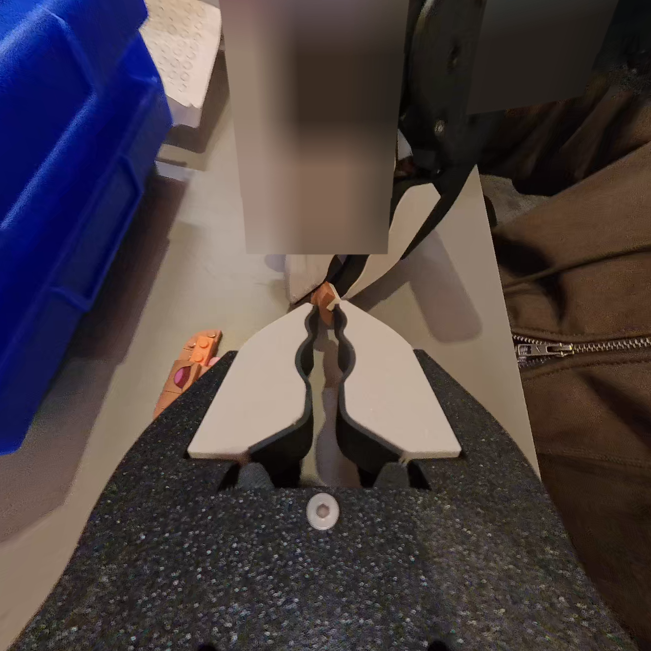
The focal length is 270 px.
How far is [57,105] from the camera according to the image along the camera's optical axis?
9.6 centimetres

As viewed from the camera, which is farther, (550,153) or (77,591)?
(550,153)

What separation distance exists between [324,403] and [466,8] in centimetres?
18.4

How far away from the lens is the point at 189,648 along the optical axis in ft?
0.119

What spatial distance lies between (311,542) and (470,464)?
0.126ft

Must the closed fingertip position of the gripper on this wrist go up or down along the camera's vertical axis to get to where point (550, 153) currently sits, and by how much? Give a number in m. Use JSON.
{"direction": "up", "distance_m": 0.182}

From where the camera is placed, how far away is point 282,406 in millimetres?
75

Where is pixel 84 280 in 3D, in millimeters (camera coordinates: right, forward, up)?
(-112, 127, 21)

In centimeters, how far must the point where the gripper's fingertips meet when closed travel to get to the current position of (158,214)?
13.7

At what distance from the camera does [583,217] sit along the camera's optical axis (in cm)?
23.3

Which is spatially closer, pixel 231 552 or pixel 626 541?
pixel 231 552

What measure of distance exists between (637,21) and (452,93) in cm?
5.4

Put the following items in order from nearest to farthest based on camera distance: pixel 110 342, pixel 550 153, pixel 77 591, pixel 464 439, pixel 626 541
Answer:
pixel 77 591 < pixel 464 439 < pixel 110 342 < pixel 626 541 < pixel 550 153

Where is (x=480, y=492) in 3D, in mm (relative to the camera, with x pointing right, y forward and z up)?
(32, 56, -34)

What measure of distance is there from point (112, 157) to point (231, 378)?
0.135 m

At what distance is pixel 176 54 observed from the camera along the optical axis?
0.197 meters

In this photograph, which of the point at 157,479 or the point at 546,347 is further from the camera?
the point at 546,347

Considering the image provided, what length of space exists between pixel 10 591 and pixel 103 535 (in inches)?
5.08

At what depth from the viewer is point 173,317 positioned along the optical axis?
16.4 cm

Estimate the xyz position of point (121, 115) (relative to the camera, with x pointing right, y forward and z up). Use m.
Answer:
(-0.107, 0.143, 0.110)

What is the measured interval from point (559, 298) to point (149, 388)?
0.302 metres

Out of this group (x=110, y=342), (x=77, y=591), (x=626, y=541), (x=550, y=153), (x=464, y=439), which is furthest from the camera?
(x=550, y=153)

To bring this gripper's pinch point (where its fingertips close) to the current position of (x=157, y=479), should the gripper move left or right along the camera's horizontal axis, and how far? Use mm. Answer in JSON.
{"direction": "left", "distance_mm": 35}

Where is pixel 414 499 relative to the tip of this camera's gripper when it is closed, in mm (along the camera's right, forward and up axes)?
(17, -93, -42)

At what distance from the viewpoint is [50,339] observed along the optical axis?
11.4 cm

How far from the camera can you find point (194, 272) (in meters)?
0.177

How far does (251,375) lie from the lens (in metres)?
0.084
